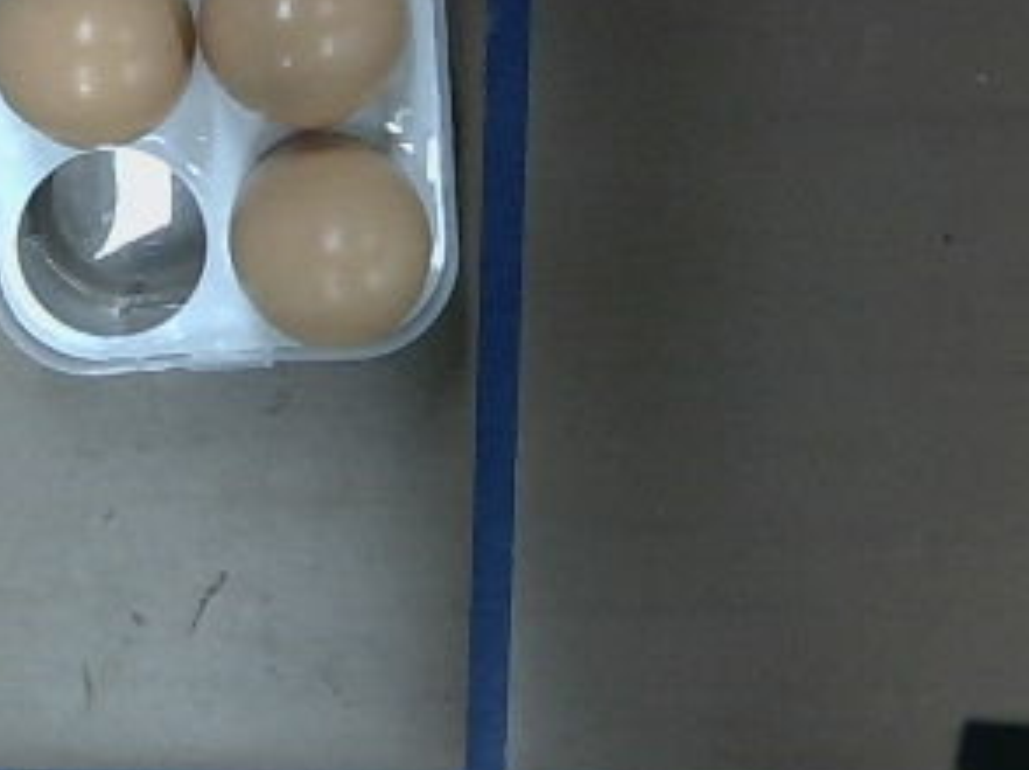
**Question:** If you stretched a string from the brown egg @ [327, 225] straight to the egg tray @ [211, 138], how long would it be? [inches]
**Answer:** 1.5 inches

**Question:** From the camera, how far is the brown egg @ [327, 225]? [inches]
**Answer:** 12.6 inches

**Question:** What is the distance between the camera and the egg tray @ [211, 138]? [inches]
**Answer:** 13.5 inches

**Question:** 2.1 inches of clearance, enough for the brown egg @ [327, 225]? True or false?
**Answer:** True

